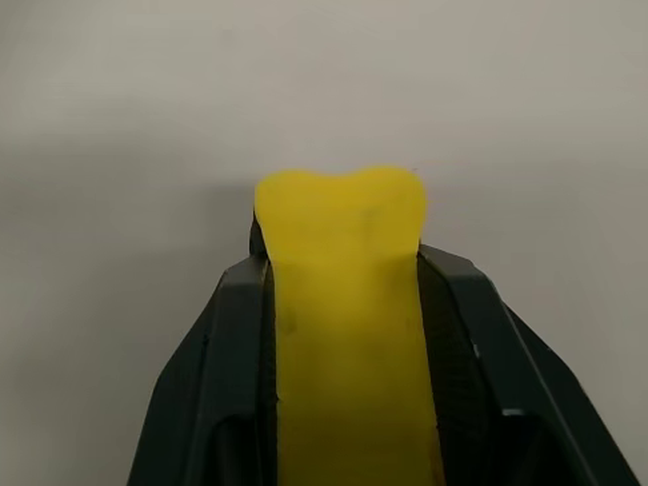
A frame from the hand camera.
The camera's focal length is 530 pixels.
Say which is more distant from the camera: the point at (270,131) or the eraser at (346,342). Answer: the point at (270,131)
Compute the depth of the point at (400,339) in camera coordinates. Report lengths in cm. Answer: about 8.7 cm
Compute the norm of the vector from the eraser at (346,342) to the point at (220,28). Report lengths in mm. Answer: about 103 mm
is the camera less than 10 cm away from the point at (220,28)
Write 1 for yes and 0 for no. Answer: 0
